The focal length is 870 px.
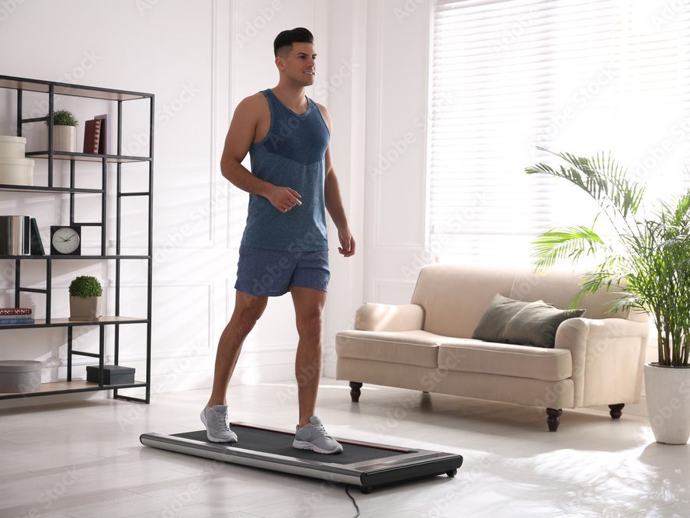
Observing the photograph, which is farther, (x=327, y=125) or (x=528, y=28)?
(x=528, y=28)

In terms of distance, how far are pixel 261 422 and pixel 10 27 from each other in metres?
2.73

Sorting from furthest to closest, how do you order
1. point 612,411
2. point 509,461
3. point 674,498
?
point 612,411 → point 509,461 → point 674,498

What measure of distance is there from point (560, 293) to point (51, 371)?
3.14 meters

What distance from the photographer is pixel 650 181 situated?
5.29m

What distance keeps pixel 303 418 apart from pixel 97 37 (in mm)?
3178

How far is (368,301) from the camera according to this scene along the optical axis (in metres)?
6.91

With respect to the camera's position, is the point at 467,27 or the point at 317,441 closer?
the point at 317,441

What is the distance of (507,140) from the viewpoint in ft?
19.7

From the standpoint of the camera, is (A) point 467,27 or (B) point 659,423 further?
(A) point 467,27

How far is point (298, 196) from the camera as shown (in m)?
3.37

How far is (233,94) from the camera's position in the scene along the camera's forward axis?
6326 mm

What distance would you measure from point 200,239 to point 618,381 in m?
2.97

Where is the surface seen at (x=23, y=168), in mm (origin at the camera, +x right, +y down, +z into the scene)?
(-1808, -507, 4939)

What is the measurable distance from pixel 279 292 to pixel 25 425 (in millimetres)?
1881

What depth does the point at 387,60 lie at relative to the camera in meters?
6.69

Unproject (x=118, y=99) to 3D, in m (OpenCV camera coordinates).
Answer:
(-1.43, -1.01, 5.52)

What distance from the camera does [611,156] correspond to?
5428 millimetres

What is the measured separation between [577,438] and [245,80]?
3.53m

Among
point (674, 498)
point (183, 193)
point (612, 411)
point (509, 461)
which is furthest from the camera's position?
point (183, 193)

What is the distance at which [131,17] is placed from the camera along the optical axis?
18.7 ft

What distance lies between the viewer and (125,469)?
355 cm

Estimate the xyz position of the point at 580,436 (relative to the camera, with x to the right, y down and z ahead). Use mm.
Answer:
(1215, 918, 4489)
